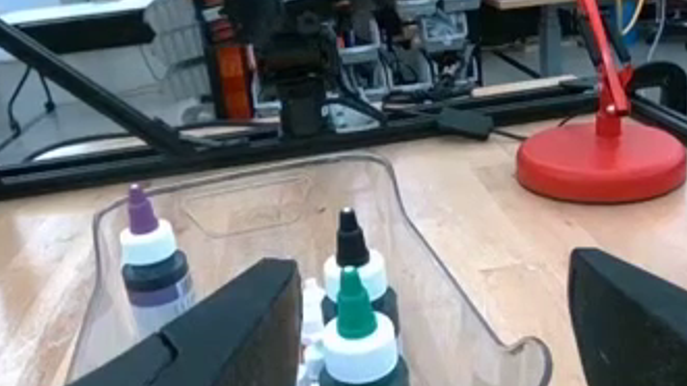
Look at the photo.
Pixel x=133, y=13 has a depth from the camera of 343 cm.
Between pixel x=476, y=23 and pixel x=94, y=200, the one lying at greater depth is pixel x=476, y=23.
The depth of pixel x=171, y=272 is 37 cm.
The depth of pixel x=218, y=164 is 77 cm.
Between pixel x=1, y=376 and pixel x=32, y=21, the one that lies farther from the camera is pixel x=32, y=21.
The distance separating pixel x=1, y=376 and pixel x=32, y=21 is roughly 346 cm.
